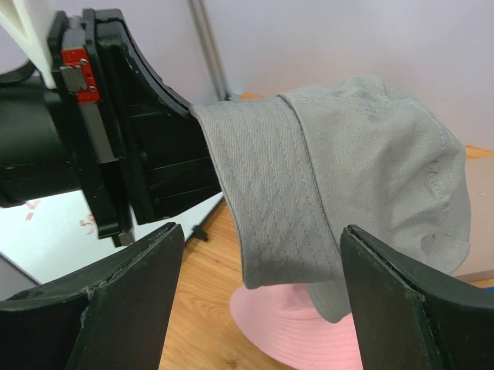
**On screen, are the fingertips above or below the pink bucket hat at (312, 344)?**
In the shot, the fingertips are above the pink bucket hat at (312, 344).

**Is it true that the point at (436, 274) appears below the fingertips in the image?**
Yes.

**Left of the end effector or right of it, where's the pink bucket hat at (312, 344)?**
I'd say right.

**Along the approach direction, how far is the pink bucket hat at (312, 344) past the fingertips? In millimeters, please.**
About 39 mm.

